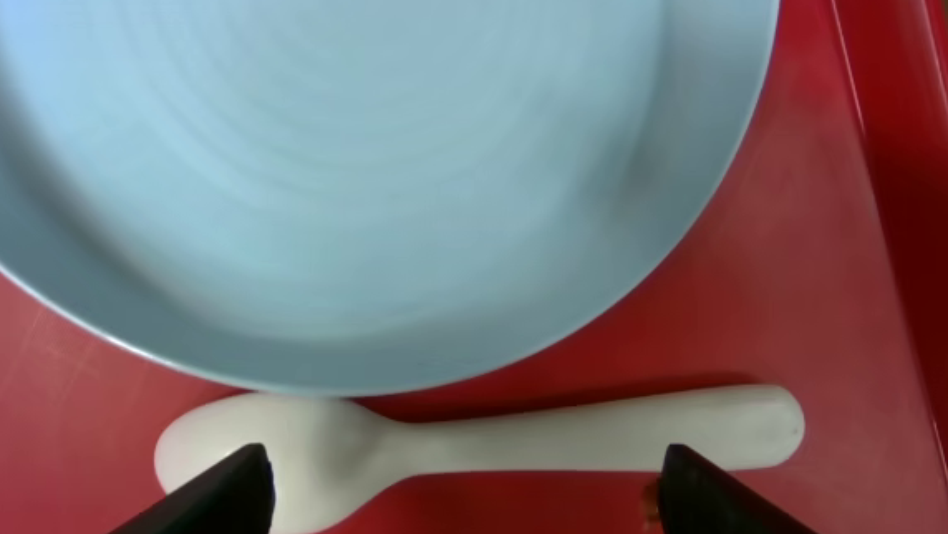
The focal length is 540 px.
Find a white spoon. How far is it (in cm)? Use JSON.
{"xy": [343, 453], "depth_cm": 12.3}
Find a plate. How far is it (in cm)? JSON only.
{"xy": [332, 183], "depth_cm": 12.4}
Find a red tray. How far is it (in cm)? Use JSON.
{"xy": [822, 294], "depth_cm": 14.7}
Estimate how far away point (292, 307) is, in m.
0.122
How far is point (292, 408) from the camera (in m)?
0.121
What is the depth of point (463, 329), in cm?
12.1
